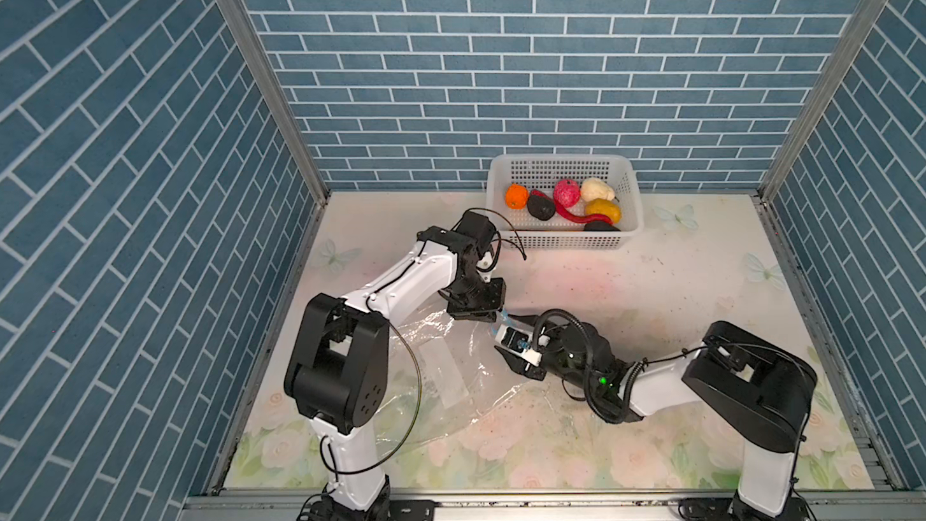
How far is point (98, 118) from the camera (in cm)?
61.4
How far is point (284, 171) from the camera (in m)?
1.113
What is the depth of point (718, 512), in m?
0.761
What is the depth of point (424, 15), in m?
0.909
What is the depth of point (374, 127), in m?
1.111
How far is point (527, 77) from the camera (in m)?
1.018
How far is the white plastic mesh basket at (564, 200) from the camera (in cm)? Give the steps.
Physical size ~ 24.2 cm
Opposite edges: (564, 153), (564, 248)
Size in the image = 248 - 153 = 95 px
Focal length ~ 470 px
Distance from the camera = focal length * physical size / size in the image = 470 * 24.2 / 95 = 119.7 cm
